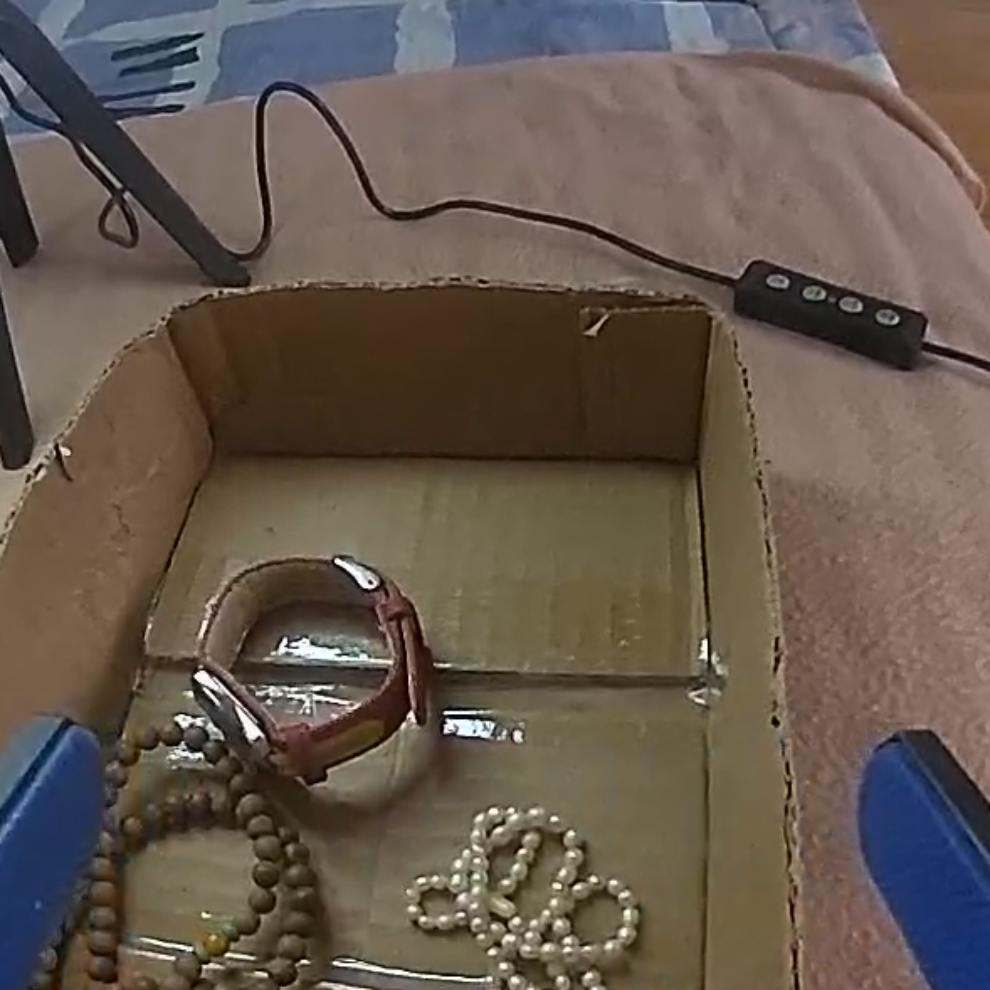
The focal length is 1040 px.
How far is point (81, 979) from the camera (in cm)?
21.0
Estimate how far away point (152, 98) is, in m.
0.558
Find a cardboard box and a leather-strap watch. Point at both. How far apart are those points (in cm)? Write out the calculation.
Cardboard box: pixel (542, 464), depth ≈ 31.0 cm
Leather-strap watch: pixel (298, 745), depth ≈ 22.8 cm
Offset in the image plane ≈ 8.7 cm
Depth offset = 31.0 - 22.8 = 8.2 cm
Distance = √(offset in the image plane² + depth offset²) = √(8.7² + 8.2²) = 12.0 cm
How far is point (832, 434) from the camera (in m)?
0.317
